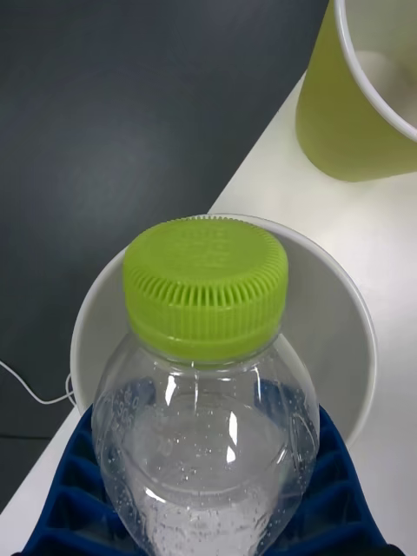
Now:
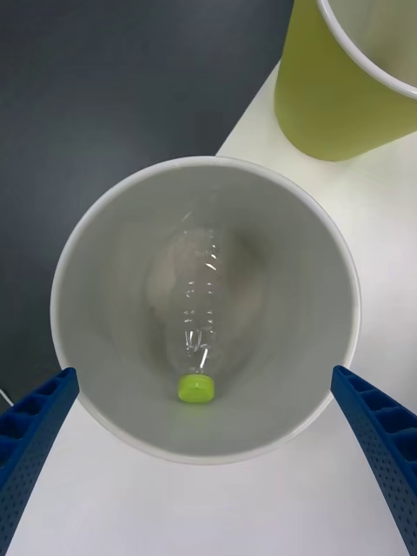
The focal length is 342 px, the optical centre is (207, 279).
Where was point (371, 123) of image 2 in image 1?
[394, 162]
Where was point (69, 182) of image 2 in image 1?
[86, 177]
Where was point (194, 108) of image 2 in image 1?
[212, 102]
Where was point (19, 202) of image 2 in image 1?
[38, 196]
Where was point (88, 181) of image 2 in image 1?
[105, 176]
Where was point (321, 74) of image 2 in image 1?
[345, 114]
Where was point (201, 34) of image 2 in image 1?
[222, 24]
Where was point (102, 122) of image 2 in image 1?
[120, 117]
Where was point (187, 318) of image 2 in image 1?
hidden
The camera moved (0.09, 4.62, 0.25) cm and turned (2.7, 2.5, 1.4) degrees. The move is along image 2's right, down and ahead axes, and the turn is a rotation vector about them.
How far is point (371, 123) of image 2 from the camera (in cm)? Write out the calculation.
In image 1: (394, 162)
Lens distortion: small
With the camera's turn undone = (394, 162) rotated by (-2.7, -2.5, -1.4) degrees = (370, 178)
Parallax in y = 178 - 123 = 55 px
Pixels from centre = 178 - 279 = -101 px
Depth = (focal length * move down - pixels from centre * move ahead) / parallax = (342 * 4.62 - (-101) * 0.25) / 55 = (1580.04 - (-25.25)) / 55 = 1605.29 / 55 = 29.2 cm
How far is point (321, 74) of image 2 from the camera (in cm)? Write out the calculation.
In image 1: (345, 114)
Lens distortion: small
With the camera's turn undone = (345, 114) rotated by (-2.7, -2.5, -1.4) degrees = (322, 133)
Parallax in y = 133 - 74 = 59 px
Pixels from centre = 133 - 279 = -146 px
Depth = (focal length * move down - pixels from centre * move ahead) / parallax = (342 * 4.62 - (-146) * 0.25) / 59 = (1580.04 - (-36.5)) / 59 = 1616.54 / 59 = 27.4 cm
